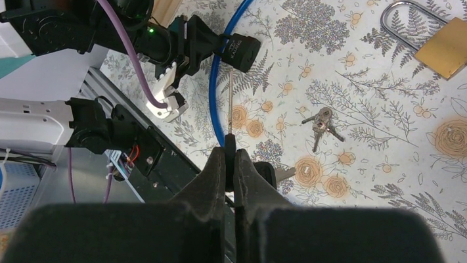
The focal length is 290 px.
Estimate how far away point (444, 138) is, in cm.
30.8
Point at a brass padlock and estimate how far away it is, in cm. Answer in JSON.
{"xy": [459, 41], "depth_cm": 30.2}
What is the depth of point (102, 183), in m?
0.652
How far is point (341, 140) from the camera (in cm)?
36.9
